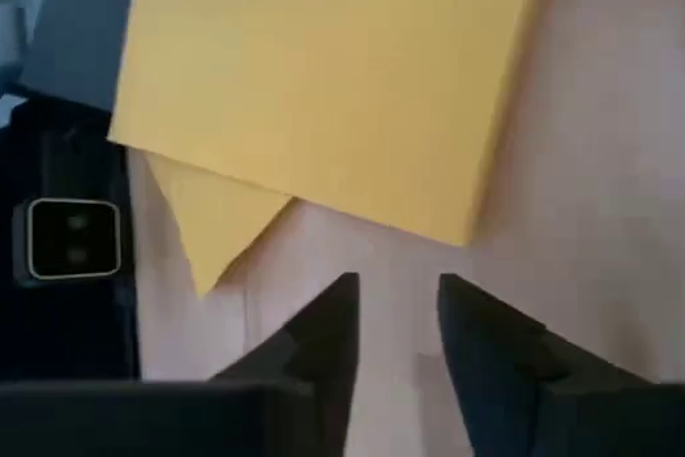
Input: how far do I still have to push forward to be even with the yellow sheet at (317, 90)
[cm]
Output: 7 centimetres in the pointing direction.
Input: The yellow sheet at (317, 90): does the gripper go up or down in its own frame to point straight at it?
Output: It's up.
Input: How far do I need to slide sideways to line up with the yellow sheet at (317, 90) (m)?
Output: 0.03 metres left, more or less.
